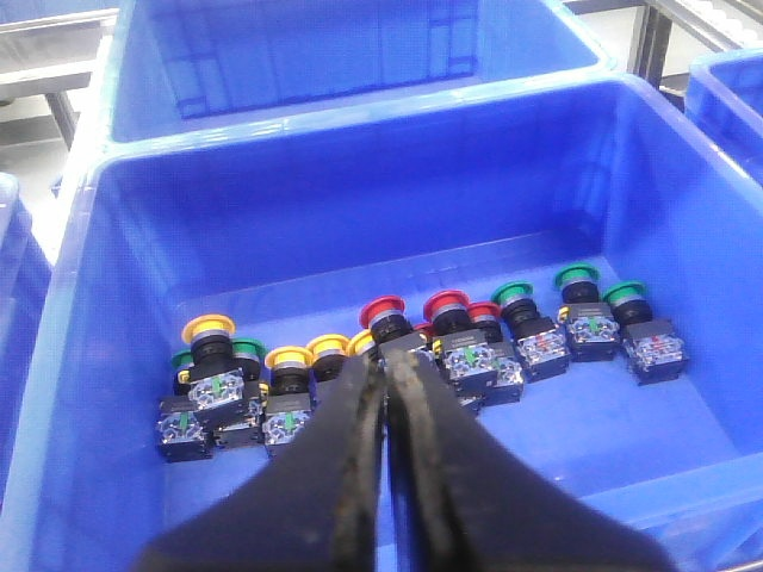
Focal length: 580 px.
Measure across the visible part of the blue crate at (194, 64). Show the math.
Actual size ≈ 42.4 cm
Edge pixels: (108, 73), (574, 18)
Apparent size = √((574 − 108)² + (73 − 18)²) = 469 px
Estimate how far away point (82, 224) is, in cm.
37.1
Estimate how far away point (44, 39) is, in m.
0.960
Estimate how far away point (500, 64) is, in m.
0.699
